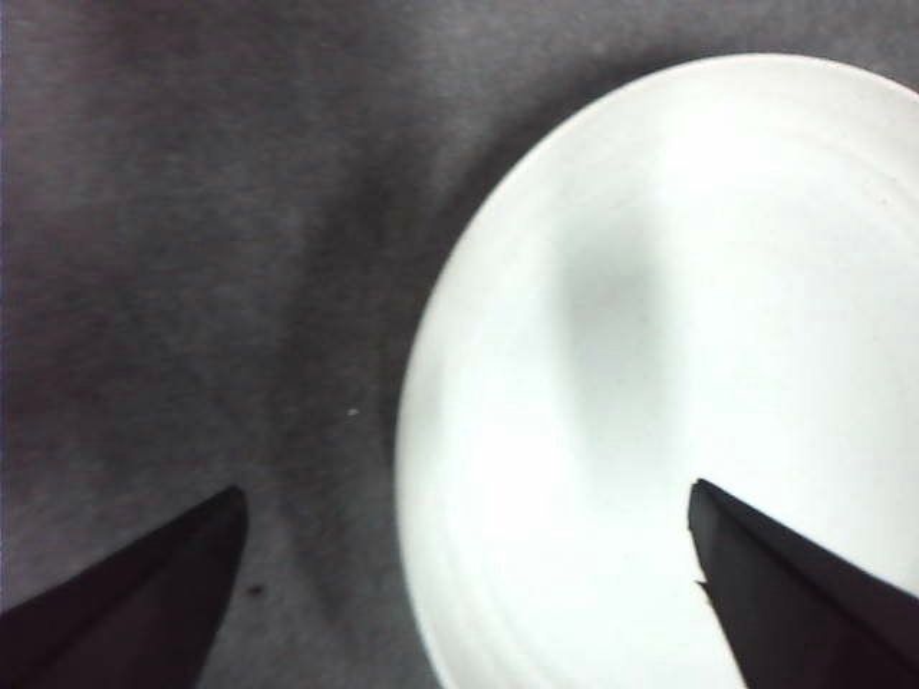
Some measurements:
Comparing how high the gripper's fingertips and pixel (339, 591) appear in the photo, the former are higher.
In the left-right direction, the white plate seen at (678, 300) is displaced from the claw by 6 centimetres right.
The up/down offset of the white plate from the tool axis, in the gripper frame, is 2 centimetres up.
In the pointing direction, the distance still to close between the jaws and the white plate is 7 centimetres.
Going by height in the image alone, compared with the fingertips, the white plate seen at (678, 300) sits higher.
